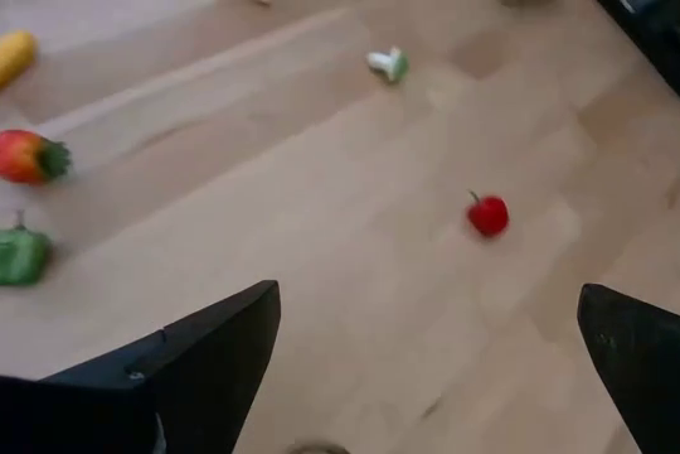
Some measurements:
> Suppose you list the objects from nearest to farthest relative to the camera. Is the small red tomato at pixel 489,215 listed earlier than the small green pepper at pixel 18,246?
1: no
2: yes
1
> Which way, left or right, would the small red tomato at pixel 489,215 travel in the picture if someone kicked it straight away from the small green pepper at pixel 18,246?
1: left
2: right
2
> Suppose the frame gets spun around a half turn. Would the small green pepper at pixel 18,246 then be to the left or right of the small red tomato at pixel 489,215?
1: right
2: left
1
